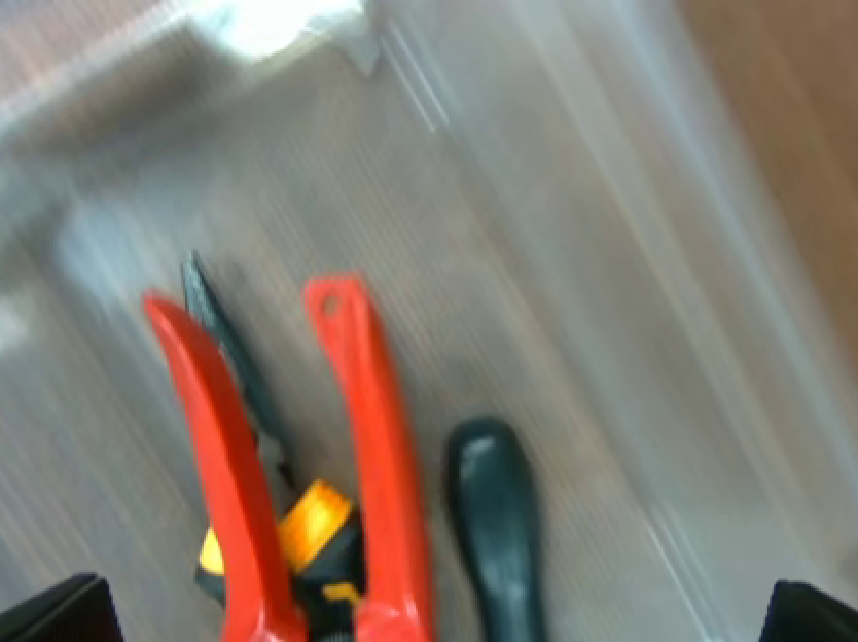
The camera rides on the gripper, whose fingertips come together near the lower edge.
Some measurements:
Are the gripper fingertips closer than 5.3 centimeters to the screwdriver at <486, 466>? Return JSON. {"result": false}
